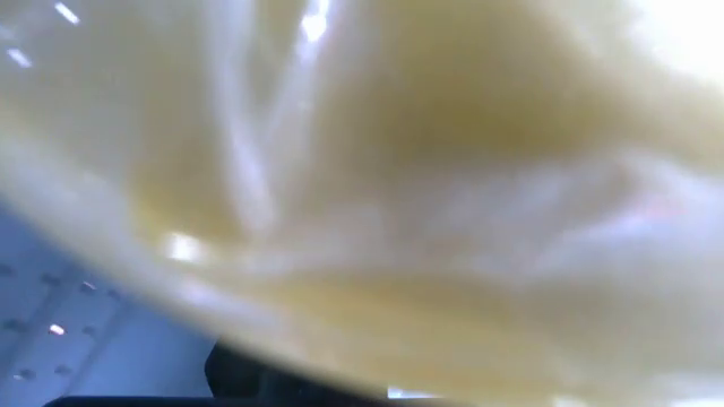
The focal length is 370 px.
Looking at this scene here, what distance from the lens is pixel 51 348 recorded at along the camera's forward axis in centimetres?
21.3

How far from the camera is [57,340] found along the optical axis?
8.41 inches

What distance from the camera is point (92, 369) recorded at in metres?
0.233

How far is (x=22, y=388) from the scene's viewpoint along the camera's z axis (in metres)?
0.207

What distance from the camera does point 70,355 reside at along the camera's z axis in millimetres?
225

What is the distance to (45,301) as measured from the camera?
0.198 metres

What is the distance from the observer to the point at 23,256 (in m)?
0.179

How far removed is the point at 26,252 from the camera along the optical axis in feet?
0.587
